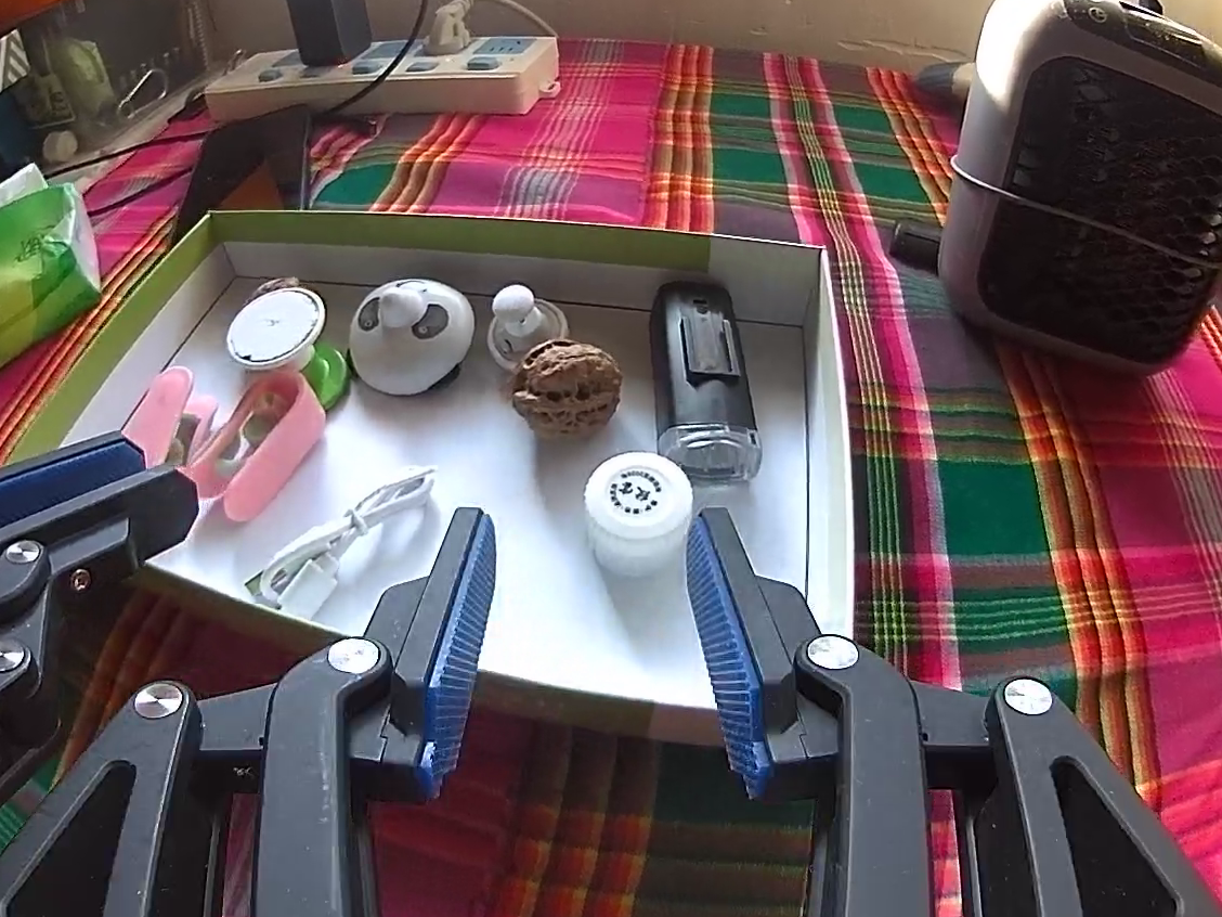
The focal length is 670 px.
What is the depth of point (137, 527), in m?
0.112
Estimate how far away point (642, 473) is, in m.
0.166
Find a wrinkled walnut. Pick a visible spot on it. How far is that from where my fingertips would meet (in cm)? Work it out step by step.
Where the fingertips would meet: pixel (590, 543), depth ≈ 12.9 cm
Wrinkled walnut: pixel (568, 383), depth ≈ 18.2 cm
Forward = object depth − fingertip depth = 18.2 − 12.9 = 5.3 cm
Right of the fingertips ≈ -0.6 cm
Down from the fingertips ≈ -3.0 cm
Straight-line distance = √(forward² + right² + down²) = √(5.3² + (-0.6)² + (-3.0)²) = 6.1 cm
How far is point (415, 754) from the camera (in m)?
0.066
